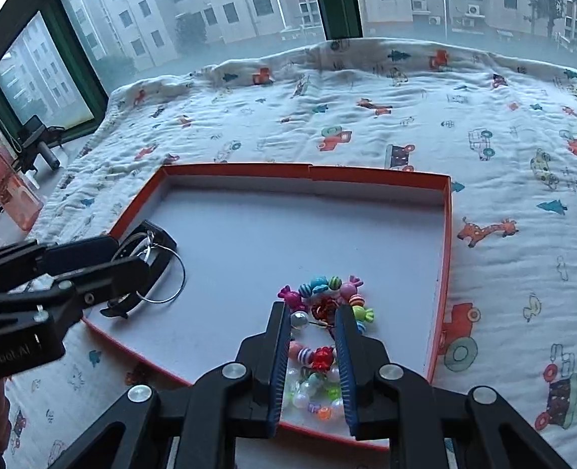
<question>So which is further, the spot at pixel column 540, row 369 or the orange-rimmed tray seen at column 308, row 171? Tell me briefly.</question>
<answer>The orange-rimmed tray seen at column 308, row 171 is more distant.</answer>
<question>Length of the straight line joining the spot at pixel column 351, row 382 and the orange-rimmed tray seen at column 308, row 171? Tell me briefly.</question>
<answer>21.0 centimetres</answer>
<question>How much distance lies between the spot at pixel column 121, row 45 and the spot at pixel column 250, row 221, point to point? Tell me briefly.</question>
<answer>The distance is about 57.0 centimetres.</answer>
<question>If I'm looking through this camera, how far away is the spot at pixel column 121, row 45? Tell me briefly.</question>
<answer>50.8 centimetres.</answer>
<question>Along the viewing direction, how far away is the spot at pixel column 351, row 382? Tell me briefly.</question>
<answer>7.4 centimetres.</answer>
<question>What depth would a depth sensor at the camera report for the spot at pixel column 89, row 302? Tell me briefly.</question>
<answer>That's 12.2 centimetres.</answer>
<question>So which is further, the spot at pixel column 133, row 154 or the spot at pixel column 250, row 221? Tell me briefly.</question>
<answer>The spot at pixel column 133, row 154 is deeper.</answer>
